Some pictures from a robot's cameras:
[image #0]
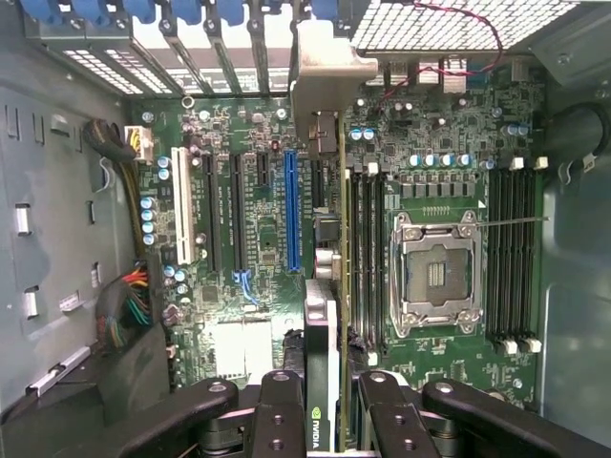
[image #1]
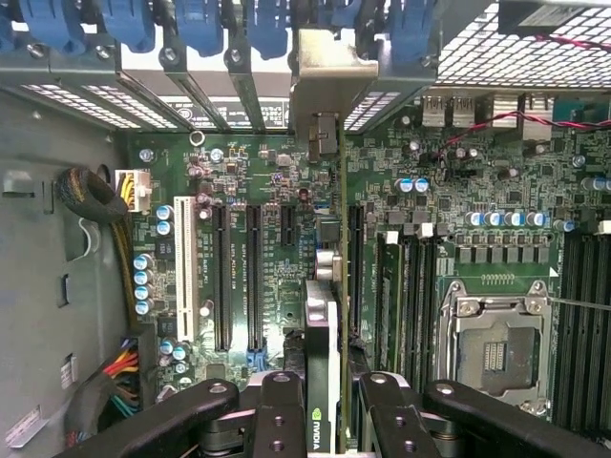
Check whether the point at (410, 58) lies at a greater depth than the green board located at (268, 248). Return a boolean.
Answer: False
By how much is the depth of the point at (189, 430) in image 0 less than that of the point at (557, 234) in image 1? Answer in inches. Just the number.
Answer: 6.1
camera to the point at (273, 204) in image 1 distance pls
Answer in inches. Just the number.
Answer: 9.1
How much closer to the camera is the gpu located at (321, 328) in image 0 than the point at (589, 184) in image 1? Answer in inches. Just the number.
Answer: 4.3
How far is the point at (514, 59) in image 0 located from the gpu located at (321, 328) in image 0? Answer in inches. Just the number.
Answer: 10.1
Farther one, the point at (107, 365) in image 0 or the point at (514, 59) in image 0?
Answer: point at (514, 59) in image 0
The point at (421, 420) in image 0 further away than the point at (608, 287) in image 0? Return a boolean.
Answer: False
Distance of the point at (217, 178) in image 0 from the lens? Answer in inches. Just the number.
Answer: 11.3
